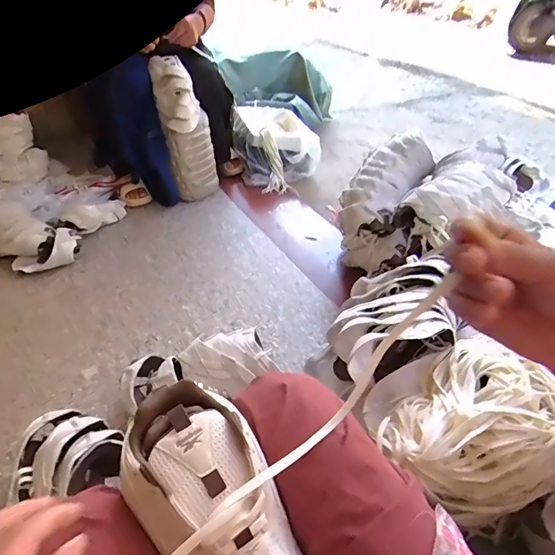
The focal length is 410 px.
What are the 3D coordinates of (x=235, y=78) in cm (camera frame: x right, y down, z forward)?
(-19.9, -94.1, 193.6)

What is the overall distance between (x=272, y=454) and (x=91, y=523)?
0.540 feet

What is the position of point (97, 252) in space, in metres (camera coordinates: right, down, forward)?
(-0.569, -0.079, 1.293)

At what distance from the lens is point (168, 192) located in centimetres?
145.3

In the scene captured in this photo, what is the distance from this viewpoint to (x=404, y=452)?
22.90 inches

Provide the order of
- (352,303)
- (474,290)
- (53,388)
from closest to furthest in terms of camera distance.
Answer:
(474,290) → (352,303) → (53,388)

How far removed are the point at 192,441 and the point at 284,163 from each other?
1374mm

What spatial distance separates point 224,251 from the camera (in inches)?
51.42

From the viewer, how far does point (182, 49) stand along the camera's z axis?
128.3cm

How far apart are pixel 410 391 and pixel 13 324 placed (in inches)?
39.16

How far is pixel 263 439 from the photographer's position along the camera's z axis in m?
0.41

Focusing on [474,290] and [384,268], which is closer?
[474,290]

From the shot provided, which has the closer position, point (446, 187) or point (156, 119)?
point (446, 187)

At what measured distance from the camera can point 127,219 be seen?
1414mm

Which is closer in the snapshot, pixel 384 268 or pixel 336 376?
pixel 336 376

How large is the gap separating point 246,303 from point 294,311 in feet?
0.45

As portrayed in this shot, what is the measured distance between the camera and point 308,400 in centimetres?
43.3

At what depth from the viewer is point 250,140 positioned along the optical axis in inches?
61.41

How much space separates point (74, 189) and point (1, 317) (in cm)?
57.7

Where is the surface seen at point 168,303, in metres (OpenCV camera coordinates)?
(-0.303, 0.071, 1.131)

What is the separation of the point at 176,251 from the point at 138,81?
530 millimetres

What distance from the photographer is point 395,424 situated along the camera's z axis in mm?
615

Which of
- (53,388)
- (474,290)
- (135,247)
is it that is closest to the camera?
(474,290)
